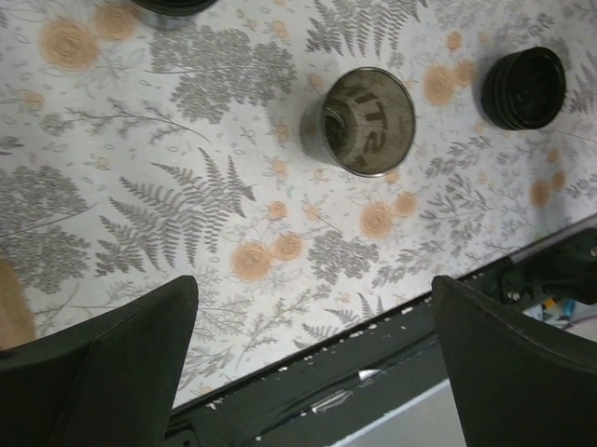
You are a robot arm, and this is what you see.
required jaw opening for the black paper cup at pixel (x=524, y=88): 97 mm.
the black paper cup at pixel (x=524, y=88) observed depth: 463 mm.
